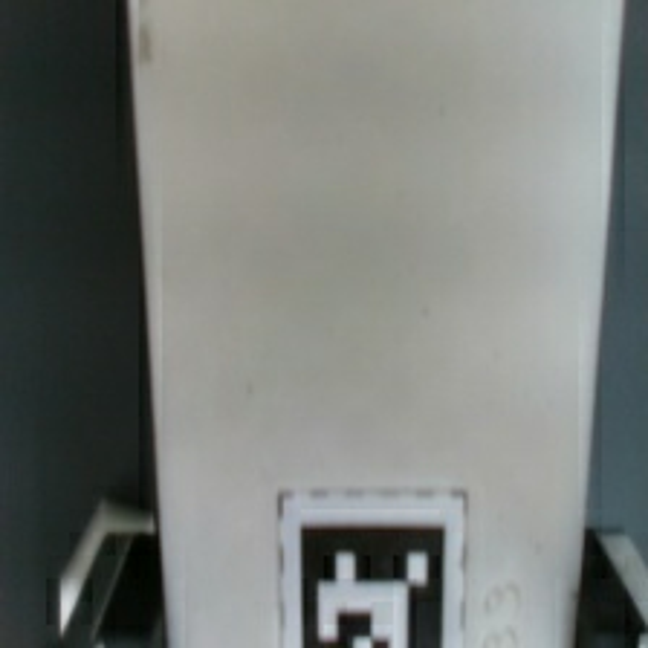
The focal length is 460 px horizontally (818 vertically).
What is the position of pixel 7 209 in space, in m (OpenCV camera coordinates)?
(-0.101, -0.019, 0.144)

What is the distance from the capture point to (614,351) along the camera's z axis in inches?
6.14

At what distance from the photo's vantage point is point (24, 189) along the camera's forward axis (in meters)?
0.143

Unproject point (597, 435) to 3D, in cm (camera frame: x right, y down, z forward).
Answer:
(9.4, 2.3, 16.1)

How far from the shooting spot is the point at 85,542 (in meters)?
0.164

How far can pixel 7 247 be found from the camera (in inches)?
5.73

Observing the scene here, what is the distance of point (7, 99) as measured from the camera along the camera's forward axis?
0.138 m

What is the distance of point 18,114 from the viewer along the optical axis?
13.9 cm

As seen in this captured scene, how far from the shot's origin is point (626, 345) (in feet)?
0.510

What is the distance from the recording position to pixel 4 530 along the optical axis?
0.162m

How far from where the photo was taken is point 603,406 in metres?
0.159
